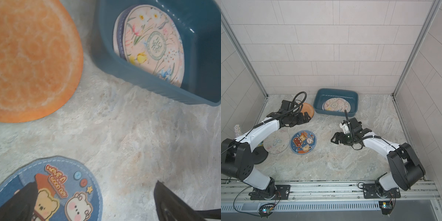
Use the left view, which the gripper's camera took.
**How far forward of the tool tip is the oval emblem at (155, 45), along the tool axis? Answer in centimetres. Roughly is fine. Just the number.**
26

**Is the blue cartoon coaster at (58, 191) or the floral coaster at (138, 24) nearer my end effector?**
blue cartoon coaster

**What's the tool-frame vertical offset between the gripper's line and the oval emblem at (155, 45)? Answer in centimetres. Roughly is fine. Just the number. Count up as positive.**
9

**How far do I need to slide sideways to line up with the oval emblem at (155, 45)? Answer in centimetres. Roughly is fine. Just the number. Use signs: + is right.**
13

